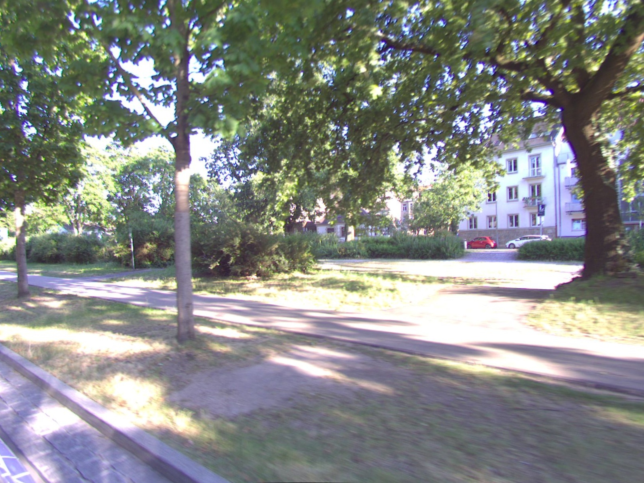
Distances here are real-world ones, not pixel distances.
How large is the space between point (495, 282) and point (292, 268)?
686 cm

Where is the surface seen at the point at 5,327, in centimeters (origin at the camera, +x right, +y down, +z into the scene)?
(-581, 154, 716)

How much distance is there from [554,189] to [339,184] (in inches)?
1742

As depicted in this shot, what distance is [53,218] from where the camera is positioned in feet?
235

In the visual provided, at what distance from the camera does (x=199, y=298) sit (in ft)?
32.7

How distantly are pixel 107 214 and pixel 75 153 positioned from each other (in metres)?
69.9

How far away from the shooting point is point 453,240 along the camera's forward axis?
3000 centimetres

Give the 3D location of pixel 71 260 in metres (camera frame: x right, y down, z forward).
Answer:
(-16.57, 1.22, 25.92)

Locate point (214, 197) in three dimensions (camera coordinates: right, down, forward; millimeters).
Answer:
(-19352, -7685, 71413)

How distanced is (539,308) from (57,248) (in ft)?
105

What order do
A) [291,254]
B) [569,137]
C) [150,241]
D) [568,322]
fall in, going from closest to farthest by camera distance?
[568,322]
[569,137]
[291,254]
[150,241]

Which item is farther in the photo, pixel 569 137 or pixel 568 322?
pixel 569 137

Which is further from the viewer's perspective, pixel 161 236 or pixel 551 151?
pixel 551 151

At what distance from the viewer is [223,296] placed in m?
10.2

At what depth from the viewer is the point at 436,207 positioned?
127ft

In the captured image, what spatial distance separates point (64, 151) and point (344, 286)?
289 inches

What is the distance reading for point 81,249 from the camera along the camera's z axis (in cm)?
2531

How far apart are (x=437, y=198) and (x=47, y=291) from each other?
2989 centimetres

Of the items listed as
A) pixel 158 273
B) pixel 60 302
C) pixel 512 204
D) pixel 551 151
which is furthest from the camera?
pixel 512 204

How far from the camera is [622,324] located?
5.66 m

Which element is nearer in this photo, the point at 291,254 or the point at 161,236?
the point at 291,254

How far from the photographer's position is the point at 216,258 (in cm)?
1292

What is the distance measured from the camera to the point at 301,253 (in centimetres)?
1305
